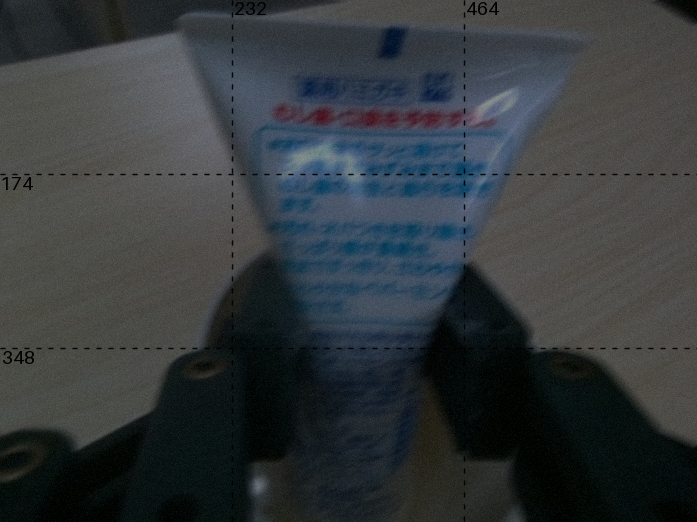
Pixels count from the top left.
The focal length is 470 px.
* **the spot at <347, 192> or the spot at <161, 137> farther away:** spot at <161, 137>
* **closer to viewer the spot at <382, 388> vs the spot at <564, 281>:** spot at <382, 388>
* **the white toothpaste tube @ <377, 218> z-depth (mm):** 83
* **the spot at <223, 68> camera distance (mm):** 78
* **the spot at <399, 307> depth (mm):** 86
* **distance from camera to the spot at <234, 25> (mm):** 75
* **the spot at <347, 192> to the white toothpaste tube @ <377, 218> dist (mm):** 7
